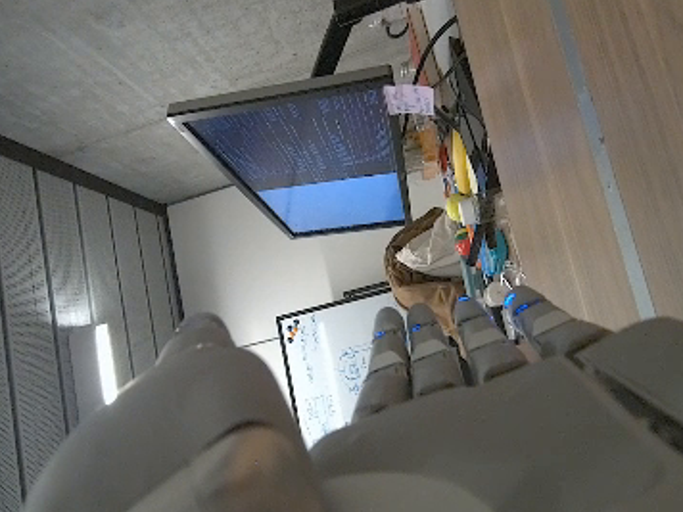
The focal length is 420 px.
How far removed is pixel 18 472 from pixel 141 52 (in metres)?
1.362

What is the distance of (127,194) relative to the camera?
233.1 cm

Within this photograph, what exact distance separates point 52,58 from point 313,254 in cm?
135.2

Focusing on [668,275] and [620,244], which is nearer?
[668,275]

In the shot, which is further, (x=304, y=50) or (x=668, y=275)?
(x=304, y=50)

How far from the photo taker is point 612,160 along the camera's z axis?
0.257 m

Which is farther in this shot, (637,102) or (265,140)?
(265,140)

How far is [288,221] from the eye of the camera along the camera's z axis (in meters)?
1.171

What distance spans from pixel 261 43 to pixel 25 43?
72.3 cm

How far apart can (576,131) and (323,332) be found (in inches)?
66.97

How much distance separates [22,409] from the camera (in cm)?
149.6

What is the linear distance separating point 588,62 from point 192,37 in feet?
4.839

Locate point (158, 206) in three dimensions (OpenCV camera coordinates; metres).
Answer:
(-1.075, -0.261, 2.556)

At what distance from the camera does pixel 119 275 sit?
2116mm

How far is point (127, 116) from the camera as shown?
69.84 inches

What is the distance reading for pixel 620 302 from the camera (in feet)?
0.942

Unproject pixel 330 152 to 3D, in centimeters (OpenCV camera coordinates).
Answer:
(-1.9, -18.2, 83.9)

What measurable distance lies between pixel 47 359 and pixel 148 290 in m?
0.669

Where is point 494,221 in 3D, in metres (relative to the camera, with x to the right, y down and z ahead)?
(0.247, -0.049, 0.683)

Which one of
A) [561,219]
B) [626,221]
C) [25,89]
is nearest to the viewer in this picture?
[626,221]

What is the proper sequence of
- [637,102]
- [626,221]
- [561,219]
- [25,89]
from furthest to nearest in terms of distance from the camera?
[25,89] > [561,219] > [626,221] > [637,102]

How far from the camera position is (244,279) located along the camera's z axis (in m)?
2.464

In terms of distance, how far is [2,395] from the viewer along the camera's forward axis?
1.450m
